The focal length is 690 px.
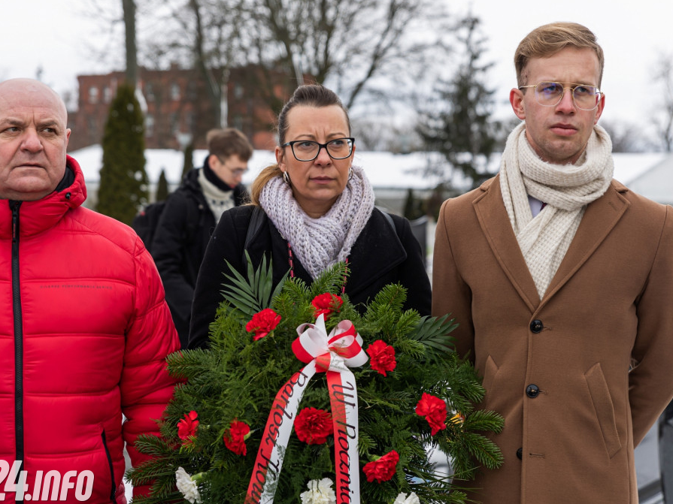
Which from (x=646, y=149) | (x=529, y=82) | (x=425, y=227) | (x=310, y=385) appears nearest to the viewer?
(x=310, y=385)

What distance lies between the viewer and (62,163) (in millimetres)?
2110

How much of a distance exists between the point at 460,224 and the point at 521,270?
0.30 m

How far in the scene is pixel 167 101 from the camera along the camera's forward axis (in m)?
33.3

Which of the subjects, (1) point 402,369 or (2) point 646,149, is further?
(2) point 646,149

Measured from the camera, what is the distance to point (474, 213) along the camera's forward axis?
2.37 metres

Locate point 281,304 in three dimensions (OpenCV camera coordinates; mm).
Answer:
(-154, 148, 1935)

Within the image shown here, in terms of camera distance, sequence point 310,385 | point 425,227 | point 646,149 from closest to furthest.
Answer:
point 310,385, point 425,227, point 646,149

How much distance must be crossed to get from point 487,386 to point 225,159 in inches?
131

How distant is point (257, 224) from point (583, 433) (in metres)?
1.26

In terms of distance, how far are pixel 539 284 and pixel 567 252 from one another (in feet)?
0.43

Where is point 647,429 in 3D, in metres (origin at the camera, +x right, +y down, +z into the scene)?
(1.06, 0.60, 2.36)

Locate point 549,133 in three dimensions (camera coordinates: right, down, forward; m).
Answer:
(0.67, -0.37, 2.18)

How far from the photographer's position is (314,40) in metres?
21.1

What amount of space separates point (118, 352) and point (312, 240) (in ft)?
2.40

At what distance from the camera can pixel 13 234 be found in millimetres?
2044

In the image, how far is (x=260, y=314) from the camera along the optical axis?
6.14 ft

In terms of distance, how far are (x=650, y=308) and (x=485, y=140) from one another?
24.3 m

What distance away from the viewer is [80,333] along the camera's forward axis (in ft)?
6.76

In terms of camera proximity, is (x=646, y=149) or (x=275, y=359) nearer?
(x=275, y=359)

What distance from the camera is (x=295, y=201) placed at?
2.47 metres

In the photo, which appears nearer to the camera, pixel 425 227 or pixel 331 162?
pixel 331 162

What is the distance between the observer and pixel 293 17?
67.8 feet
